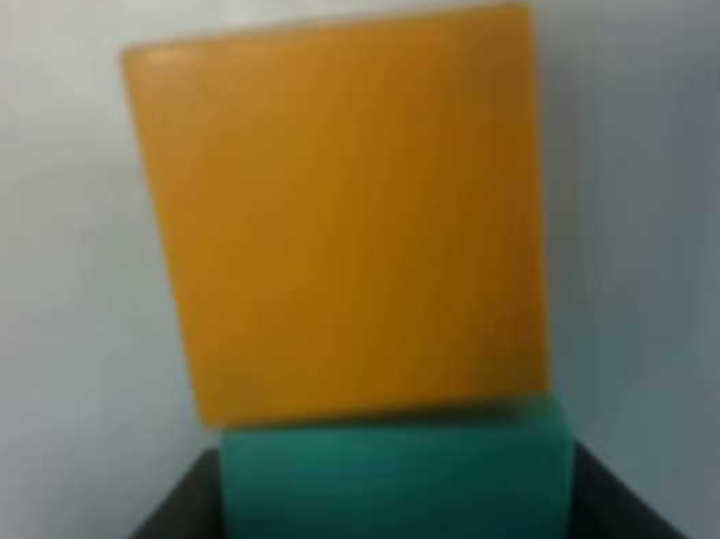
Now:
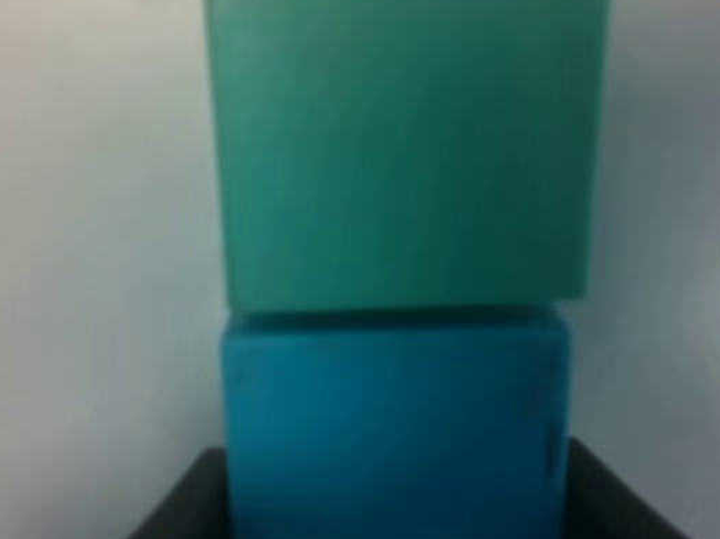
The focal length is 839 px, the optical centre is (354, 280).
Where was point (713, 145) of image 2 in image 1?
[614, 417]
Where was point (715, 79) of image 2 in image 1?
[612, 361]
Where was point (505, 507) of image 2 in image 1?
out of view
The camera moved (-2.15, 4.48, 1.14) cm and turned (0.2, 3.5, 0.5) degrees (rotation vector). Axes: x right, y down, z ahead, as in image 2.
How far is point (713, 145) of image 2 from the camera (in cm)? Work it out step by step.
Match in image 1: (614, 417)
Lens distortion: small
Without the rotation = (614, 417) rotated by (-0.2, -3.5, -0.5) degrees = (560, 416)
Parallax in y = 416 - 145 = 271 px
Pixels from centre = 416 - 280 = 136 px
Depth = (focal length * move down - pixels from centre * move ahead) / parallax = (839 * 4.48 - 136 * 1.14) / 271 = (3758.72 - 155.04) / 271 = 3603.68 / 271 = 13.3 cm
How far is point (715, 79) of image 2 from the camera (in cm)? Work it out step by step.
Match in image 1: (612, 361)
Lens distortion: small
Without the rotation = (612, 361) rotated by (-0.2, -3.5, -0.5) degrees = (558, 361)
Parallax in y = 361 - 79 = 282 px
Pixels from centre = 361 - 280 = 81 px
Depth = (focal length * move down - pixels from centre * move ahead) / parallax = (839 * 4.48 - 81 * 1.14) / 282 = (3758.72 - 92.34) / 282 = 3666.38 / 282 = 13.0 cm
